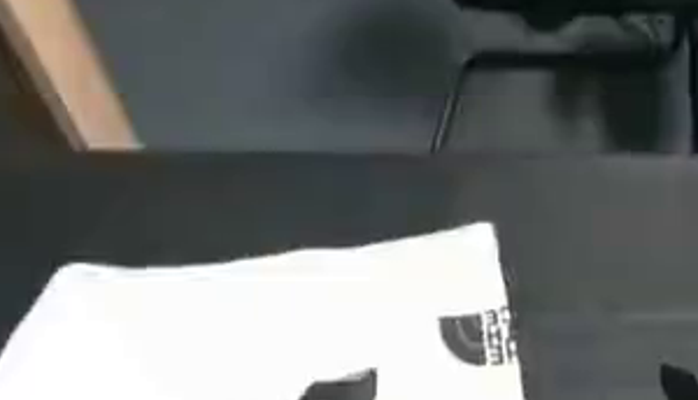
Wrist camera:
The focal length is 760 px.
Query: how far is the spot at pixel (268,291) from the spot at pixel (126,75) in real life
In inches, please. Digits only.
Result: 79.7
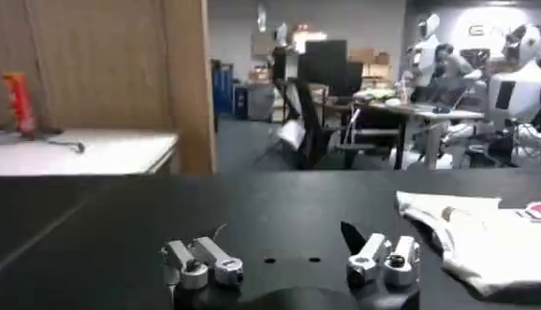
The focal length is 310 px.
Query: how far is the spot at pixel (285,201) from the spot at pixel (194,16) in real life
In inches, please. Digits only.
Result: 30.7
